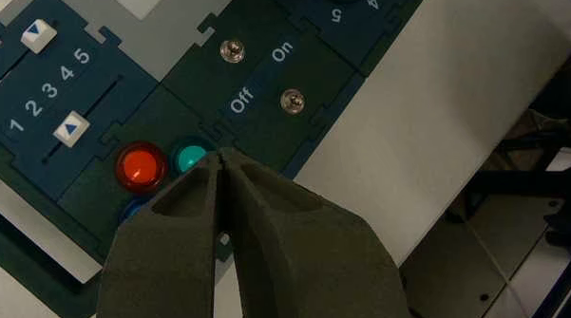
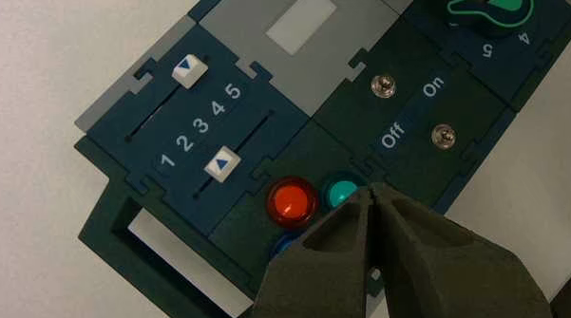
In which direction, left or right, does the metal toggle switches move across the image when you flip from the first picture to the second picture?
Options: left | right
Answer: right
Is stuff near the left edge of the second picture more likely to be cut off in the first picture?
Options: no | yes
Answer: yes
